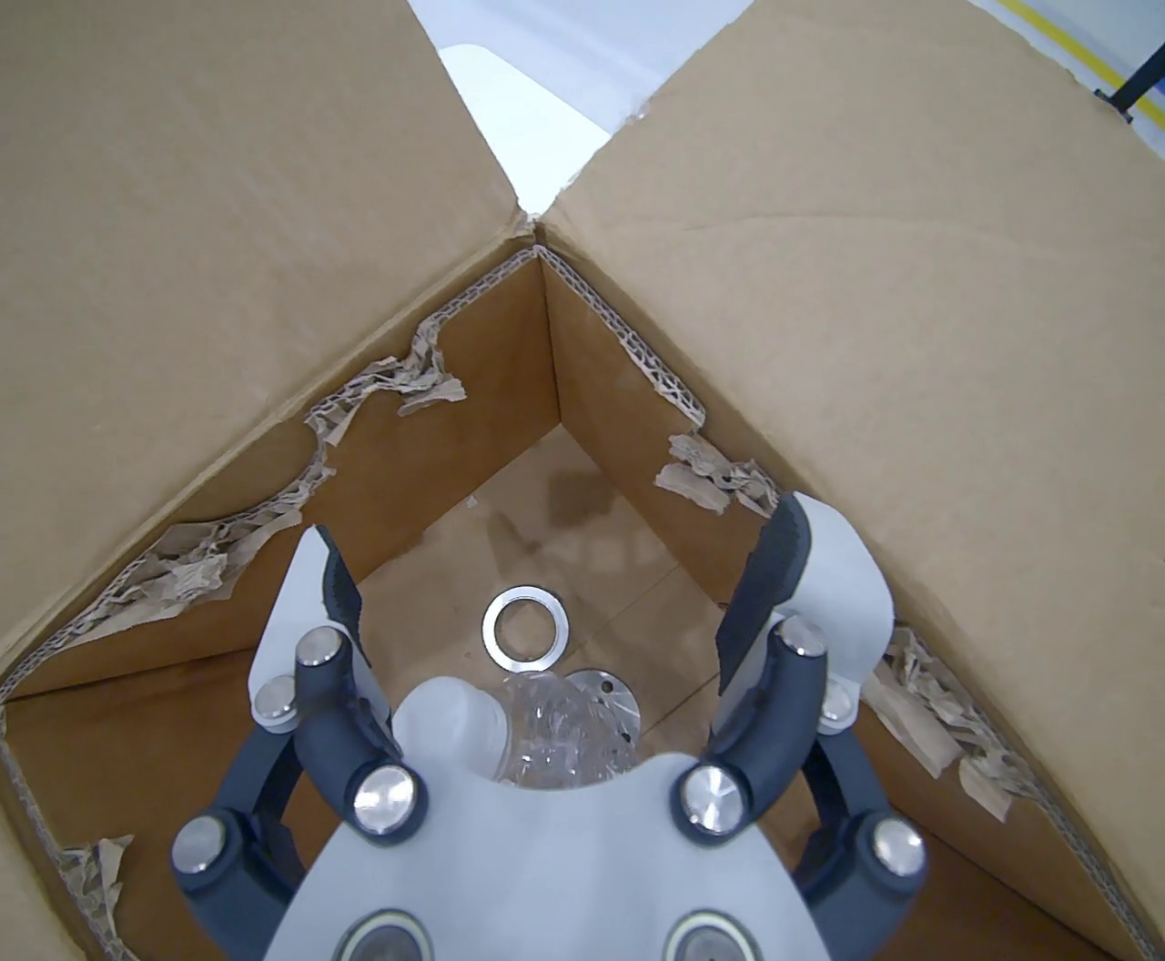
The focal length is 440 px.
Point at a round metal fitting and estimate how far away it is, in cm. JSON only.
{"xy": [523, 591], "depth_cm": 25.8}
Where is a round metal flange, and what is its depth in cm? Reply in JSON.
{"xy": [601, 685], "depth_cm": 25.2}
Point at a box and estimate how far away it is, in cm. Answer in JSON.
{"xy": [863, 265], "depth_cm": 10.9}
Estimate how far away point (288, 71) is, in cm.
9.5
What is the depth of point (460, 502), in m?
0.278
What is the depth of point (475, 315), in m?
0.137
